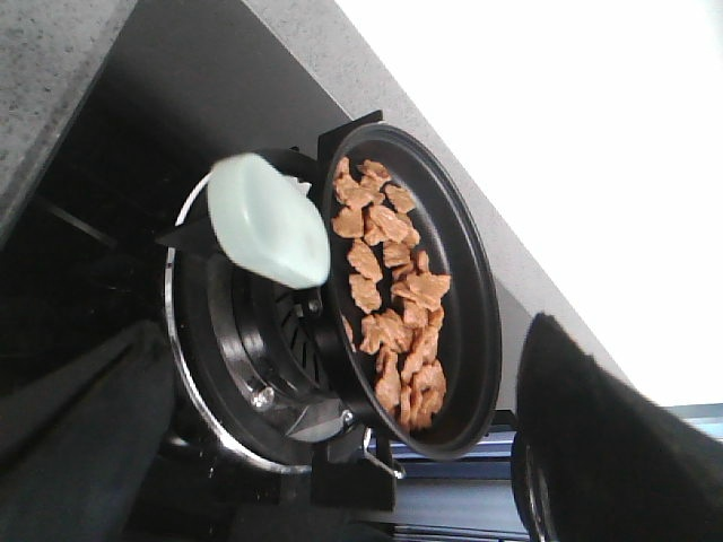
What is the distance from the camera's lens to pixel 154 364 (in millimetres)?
94

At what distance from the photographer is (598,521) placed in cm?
8.1

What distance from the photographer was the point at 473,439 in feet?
0.896

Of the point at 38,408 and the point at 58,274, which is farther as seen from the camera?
the point at 58,274

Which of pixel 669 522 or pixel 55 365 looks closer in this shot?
pixel 669 522

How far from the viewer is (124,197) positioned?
24.7cm

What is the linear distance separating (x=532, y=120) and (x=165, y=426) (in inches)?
19.60

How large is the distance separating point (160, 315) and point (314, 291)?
77 millimetres

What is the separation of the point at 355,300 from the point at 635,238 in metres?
0.525

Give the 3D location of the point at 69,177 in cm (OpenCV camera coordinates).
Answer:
(-12.0, -2.8, 22.9)

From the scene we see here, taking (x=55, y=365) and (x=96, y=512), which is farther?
(x=55, y=365)

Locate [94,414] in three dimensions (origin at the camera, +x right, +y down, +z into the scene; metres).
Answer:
(-0.037, 0.024, 0.078)

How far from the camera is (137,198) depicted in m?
0.252

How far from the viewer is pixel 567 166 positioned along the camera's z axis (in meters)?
0.578

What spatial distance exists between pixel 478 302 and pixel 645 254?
448mm

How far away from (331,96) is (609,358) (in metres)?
0.751

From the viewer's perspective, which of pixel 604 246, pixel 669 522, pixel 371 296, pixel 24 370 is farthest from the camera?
pixel 604 246

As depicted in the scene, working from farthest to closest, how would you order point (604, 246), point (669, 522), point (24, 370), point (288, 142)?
point (604, 246) → point (288, 142) → point (24, 370) → point (669, 522)

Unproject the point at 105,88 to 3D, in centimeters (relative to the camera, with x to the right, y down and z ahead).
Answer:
(-11.6, -7.1, 25.3)

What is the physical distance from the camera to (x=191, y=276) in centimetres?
24.8

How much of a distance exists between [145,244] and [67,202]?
0.037 m

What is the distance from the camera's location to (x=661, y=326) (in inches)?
33.17

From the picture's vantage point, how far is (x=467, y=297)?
1.122ft
